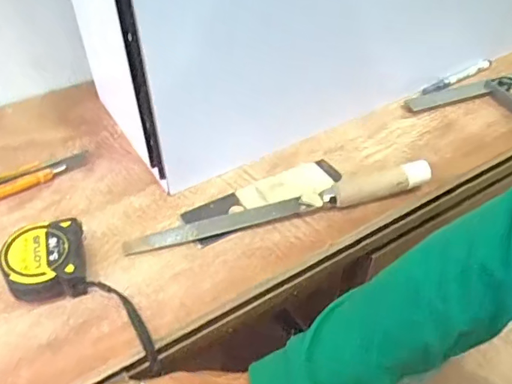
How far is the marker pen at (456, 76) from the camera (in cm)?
64.2
